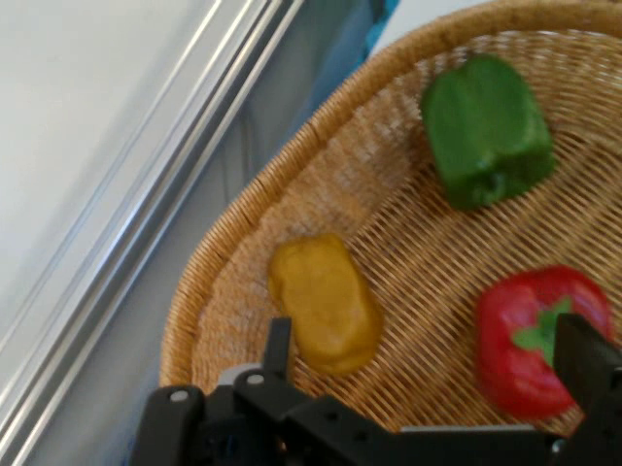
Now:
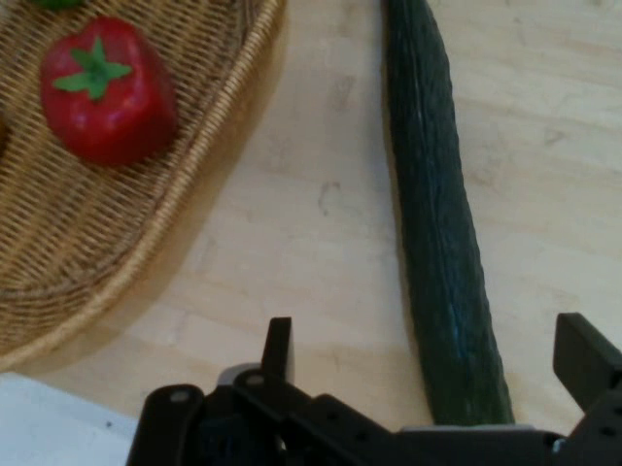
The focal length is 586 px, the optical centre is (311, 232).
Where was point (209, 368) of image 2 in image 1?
out of view
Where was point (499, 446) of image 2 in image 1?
on the gripper
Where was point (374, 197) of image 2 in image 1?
out of view
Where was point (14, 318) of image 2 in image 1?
out of view
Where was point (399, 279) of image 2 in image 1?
out of view
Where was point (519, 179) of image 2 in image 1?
out of view
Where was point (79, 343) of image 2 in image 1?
out of view
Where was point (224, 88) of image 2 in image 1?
out of view
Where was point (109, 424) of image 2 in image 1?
out of view
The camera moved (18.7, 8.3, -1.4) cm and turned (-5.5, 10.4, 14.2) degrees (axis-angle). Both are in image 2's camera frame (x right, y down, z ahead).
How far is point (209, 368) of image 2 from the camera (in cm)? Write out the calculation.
Same point in image 1: out of view, so can't triangulate
Depth ≈ 35.4 cm
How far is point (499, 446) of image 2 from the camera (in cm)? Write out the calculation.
Same point in image 1: it moves with the camera, so can't triangulate
Depth ≈ 10.3 cm
